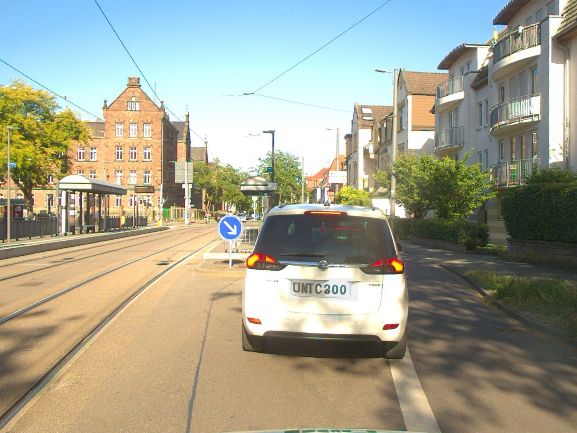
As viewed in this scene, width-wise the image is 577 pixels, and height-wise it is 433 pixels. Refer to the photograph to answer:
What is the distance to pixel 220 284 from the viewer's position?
1272 cm

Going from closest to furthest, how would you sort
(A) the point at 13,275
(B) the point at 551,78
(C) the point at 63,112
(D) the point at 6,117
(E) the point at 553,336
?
(E) the point at 553,336 → (A) the point at 13,275 → (B) the point at 551,78 → (D) the point at 6,117 → (C) the point at 63,112

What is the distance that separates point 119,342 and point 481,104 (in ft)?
102

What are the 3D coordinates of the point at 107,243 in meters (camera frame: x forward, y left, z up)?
(29.52, 9.13, -1.29)

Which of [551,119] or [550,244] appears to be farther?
[551,119]

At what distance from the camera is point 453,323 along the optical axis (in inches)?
342

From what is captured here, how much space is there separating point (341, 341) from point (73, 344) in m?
3.15

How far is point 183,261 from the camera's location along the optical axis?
19.1m

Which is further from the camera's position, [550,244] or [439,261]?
[439,261]

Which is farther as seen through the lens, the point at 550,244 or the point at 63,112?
the point at 63,112

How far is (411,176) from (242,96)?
16.1 metres

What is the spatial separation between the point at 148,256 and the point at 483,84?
21805 mm

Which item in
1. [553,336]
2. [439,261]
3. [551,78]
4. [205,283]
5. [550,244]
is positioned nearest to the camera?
[553,336]

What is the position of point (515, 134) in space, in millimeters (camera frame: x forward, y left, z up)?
(28136, -11047, 3816)

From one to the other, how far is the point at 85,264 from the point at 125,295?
6.98 m

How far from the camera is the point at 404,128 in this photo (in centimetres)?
5076

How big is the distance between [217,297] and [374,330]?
17.8 ft

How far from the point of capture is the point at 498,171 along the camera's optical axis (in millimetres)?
28103

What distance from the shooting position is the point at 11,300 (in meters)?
10.3

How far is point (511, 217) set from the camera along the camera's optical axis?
18824 millimetres

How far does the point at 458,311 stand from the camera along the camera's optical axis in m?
9.83

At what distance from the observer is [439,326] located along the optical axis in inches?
327

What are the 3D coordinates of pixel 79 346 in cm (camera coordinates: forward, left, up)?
(696, 248, -147)
